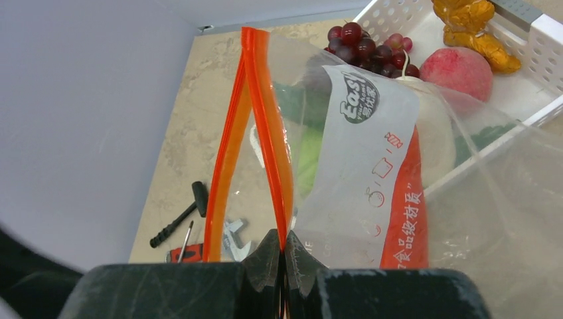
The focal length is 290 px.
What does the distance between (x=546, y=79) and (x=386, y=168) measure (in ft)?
0.705

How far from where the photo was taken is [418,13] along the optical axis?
1.182ft

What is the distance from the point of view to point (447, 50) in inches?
10.94

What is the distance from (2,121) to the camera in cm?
50.9

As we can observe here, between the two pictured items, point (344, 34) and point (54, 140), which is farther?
point (54, 140)

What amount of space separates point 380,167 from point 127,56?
0.654 m

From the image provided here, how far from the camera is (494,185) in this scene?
0.912ft

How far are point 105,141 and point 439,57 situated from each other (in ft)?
2.166

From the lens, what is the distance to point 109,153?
64.9cm

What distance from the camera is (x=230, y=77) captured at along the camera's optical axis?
0.596m

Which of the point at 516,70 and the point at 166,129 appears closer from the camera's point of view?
the point at 516,70

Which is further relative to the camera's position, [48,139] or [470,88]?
[48,139]

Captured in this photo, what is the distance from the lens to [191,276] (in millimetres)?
33

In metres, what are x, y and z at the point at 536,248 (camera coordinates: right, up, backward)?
(0.229, -0.078, -0.261)

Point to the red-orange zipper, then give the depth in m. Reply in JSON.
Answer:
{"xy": [265, 126], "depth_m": 0.118}

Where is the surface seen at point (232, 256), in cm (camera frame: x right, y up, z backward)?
(-9.0, -15.5, -47.7)

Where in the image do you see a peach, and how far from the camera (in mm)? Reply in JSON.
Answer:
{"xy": [458, 66], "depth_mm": 268}

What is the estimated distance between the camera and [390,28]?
0.360 meters

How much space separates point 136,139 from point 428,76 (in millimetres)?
643
